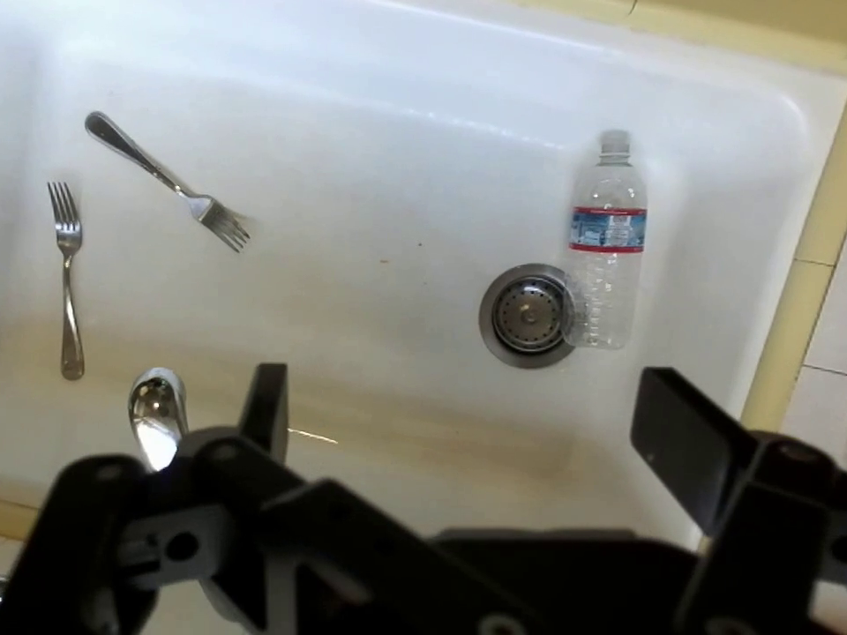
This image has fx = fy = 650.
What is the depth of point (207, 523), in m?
0.113
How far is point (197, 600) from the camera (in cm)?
50.9
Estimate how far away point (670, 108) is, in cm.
58.3
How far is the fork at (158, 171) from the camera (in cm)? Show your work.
Actual size ≈ 20.9 cm
Opposite edges: (88, 115), (247, 242)
Size in pixels = √((247 − 88)² + (242 − 115)²) = 203 px
Distance from the camera = focal length × actual size ÷ size in pixels = 650 × 20.9 ÷ 203 = 66.9 cm
